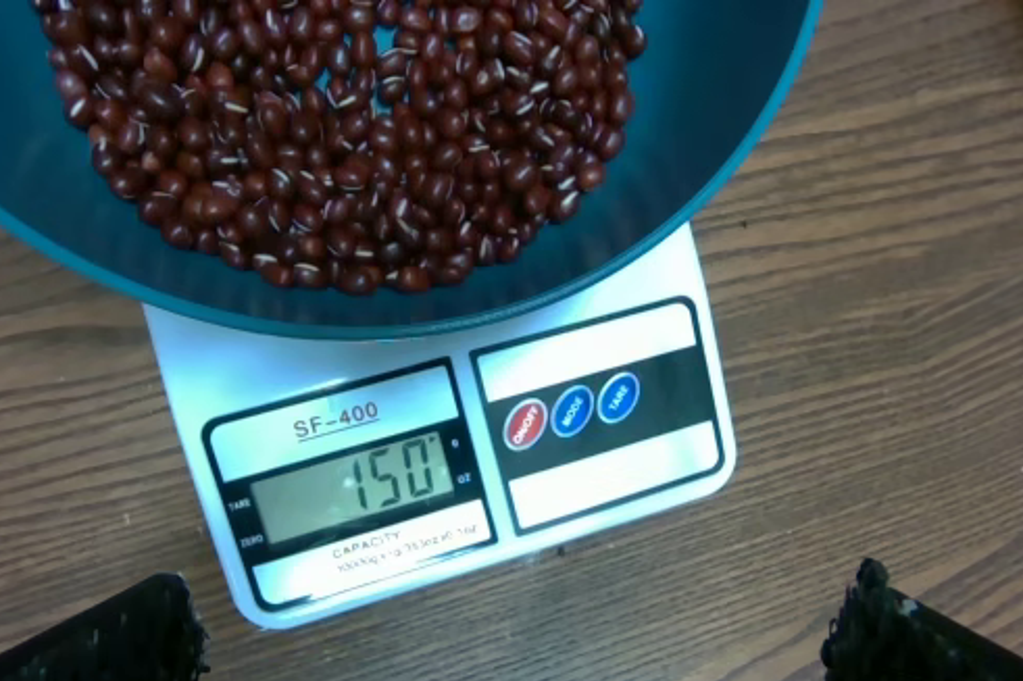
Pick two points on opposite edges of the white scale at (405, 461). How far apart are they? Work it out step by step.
Actual size: about 15.0 cm
Edges: (192, 472), (719, 370)
Apparent size = sqrt((719 - 192)^2 + (472 - 370)^2) = 537 px
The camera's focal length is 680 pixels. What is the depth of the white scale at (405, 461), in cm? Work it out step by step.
Distance = focal length * actual size / apparent size = 680 * 15.0 / 537 = 19.0 cm
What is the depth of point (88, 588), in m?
0.190
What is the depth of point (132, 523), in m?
0.192
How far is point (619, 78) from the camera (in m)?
0.165
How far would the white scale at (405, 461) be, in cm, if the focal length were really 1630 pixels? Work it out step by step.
Distance = focal length * actual size / apparent size = 1630 * 15.0 / 537 = 45.5 cm
